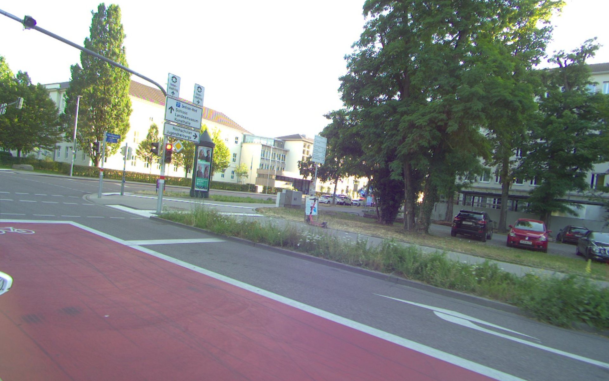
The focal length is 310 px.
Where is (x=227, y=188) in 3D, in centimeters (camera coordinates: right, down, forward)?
(-1321, -170, 5267)

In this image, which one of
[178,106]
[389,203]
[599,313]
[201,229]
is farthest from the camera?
[389,203]

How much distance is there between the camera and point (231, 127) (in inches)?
2938

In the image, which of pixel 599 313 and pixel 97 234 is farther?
pixel 97 234

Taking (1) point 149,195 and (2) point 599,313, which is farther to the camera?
(1) point 149,195

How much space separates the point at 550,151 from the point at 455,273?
27.9 meters

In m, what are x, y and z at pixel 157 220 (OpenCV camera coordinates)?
(-5.62, 0.79, 11.83)

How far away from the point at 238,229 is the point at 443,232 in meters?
16.1

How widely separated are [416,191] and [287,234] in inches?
564

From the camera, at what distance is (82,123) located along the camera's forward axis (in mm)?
40030

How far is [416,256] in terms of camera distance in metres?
7.34

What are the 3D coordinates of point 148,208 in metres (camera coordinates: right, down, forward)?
(-7.56, 0.44, 15.03)

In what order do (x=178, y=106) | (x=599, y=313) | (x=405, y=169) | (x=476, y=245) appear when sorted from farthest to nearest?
(x=405, y=169) > (x=476, y=245) > (x=178, y=106) > (x=599, y=313)

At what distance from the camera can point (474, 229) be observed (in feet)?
56.8

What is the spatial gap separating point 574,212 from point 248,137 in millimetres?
66890

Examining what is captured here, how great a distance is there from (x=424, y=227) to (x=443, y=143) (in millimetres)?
4200

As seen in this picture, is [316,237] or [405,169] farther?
[405,169]

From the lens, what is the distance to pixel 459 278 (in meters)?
6.61

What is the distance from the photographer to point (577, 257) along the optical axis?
52.3 ft

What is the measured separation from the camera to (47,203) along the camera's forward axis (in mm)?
12433

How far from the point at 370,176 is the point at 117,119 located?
111 feet

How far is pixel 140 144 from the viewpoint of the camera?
46.4 metres

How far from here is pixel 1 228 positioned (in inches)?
267
